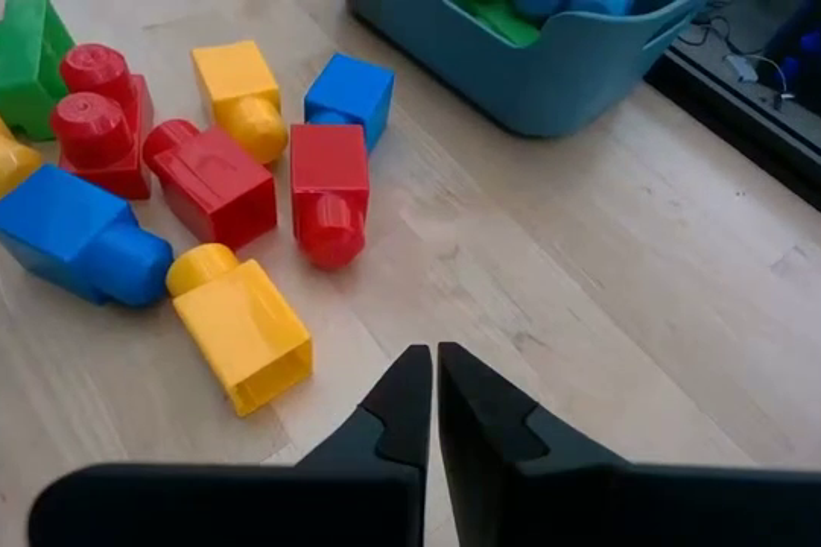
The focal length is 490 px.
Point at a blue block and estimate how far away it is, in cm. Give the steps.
Position in the image: (66, 227)
Edges: (4, 199), (163, 279)
Apparent size = sqrt((163 - 4)^2 + (279 - 199)^2) = 178 px
True size ≈ 6.2 cm
Distance = focal length * true size / apparent size = 490 * 6.2 / 178 = 17.1 cm
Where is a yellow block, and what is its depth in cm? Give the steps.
Position in the image: (237, 84)
Edges: (213, 113), (276, 88)
Apparent size = sqrt((276 - 213)^2 + (113 - 88)^2) = 68 px
True size ≈ 3.0 cm
Distance = focal length * true size / apparent size = 490 * 3.0 / 68 = 21.6 cm
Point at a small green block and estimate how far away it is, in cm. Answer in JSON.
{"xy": [19, 46], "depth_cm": 21.4}
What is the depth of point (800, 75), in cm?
183.6
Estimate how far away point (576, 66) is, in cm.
22.2
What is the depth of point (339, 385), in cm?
18.5
